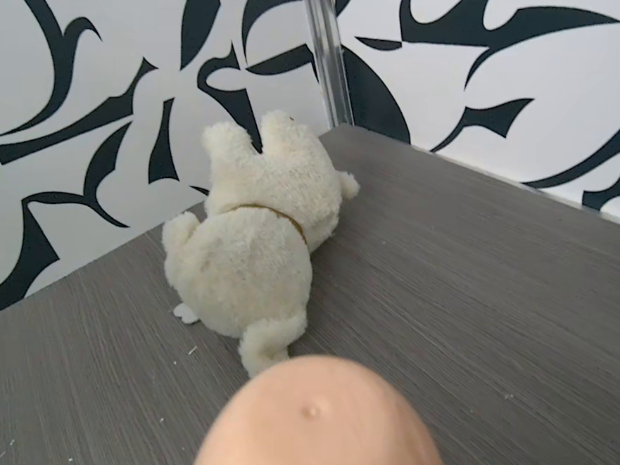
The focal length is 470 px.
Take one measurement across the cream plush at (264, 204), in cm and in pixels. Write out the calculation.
True size ≈ 21.9 cm
Endpoints: (212, 331), (299, 123)
Apparent size = √((299 - 212)² + (331 - 123)²) = 225 px
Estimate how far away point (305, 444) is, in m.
0.074
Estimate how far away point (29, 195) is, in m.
0.597
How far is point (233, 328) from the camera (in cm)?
38.4
